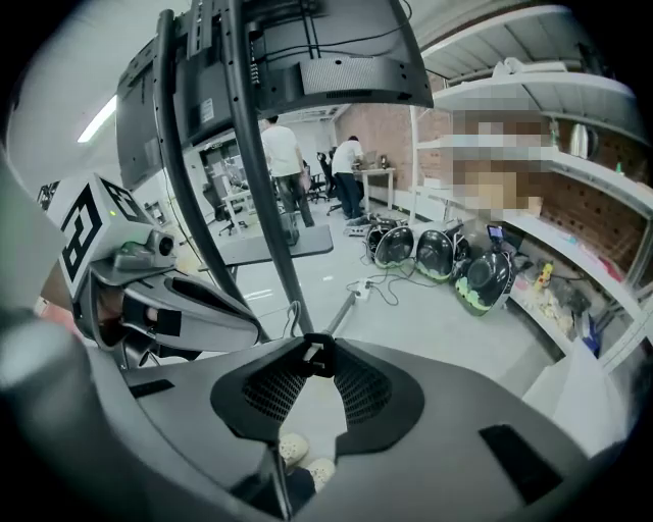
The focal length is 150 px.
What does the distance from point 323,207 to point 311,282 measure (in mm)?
2458

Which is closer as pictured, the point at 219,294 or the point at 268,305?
the point at 219,294

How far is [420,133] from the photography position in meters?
1.52

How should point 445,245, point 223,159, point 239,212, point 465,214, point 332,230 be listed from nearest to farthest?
point 445,245 → point 465,214 → point 332,230 → point 239,212 → point 223,159

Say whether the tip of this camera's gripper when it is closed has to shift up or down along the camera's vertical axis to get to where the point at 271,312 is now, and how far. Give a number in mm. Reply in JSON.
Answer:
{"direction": "down", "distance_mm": 318}

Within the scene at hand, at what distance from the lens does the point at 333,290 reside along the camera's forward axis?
3.820 feet

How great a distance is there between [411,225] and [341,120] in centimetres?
433.5

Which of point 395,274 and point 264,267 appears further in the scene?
point 264,267

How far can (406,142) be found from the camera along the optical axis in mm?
1905

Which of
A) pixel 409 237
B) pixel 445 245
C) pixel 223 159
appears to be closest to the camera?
pixel 445 245

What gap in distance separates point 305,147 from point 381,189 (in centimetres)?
304.0

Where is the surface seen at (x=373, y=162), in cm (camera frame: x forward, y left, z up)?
(232.3, -85.9, 168.7)

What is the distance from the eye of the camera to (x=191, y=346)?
7.8 cm

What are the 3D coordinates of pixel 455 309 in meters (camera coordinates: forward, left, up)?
(0.818, -0.872, -0.321)

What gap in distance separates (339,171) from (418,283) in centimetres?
177.9

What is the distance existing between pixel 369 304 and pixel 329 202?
319.8 centimetres

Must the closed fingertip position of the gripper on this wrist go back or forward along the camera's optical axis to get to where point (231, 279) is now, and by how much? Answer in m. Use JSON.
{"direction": "forward", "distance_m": 0.325}

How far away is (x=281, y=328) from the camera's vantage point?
0.93 meters

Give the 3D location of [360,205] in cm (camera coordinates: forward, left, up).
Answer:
(255.1, -63.8, 96.2)

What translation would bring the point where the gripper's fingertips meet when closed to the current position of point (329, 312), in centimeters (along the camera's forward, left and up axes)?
(88.3, -4.2, -28.7)

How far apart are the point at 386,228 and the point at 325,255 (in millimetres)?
663

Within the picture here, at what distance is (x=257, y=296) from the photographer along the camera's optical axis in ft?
3.96

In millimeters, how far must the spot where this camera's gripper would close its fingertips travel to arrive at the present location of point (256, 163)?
321

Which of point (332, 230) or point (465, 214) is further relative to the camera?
point (332, 230)

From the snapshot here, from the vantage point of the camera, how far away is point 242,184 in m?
2.12

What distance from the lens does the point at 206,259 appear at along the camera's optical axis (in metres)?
0.37

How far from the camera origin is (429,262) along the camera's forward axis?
98.8 centimetres
